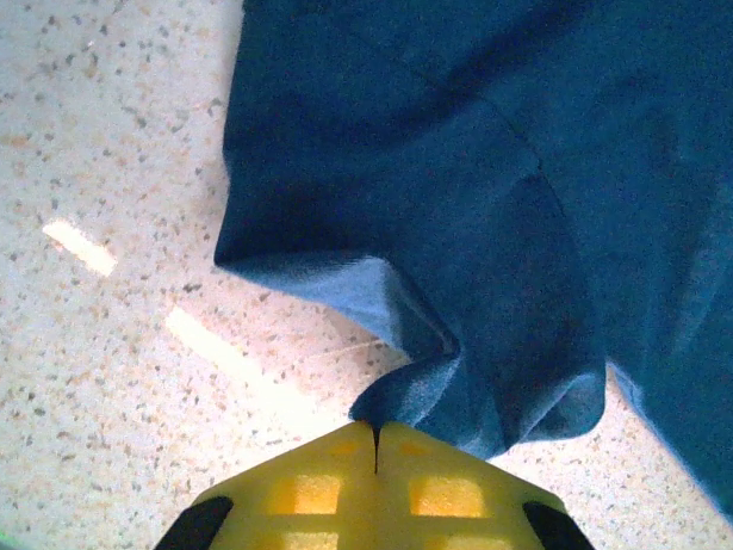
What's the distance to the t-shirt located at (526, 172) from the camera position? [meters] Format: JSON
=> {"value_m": 0.181}
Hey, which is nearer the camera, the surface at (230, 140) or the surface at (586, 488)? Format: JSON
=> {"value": "surface at (230, 140)"}
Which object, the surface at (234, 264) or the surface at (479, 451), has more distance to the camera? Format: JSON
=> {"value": "surface at (479, 451)"}
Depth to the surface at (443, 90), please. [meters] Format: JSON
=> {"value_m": 0.165}
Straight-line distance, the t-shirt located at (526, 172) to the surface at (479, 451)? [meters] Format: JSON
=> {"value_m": 0.121}
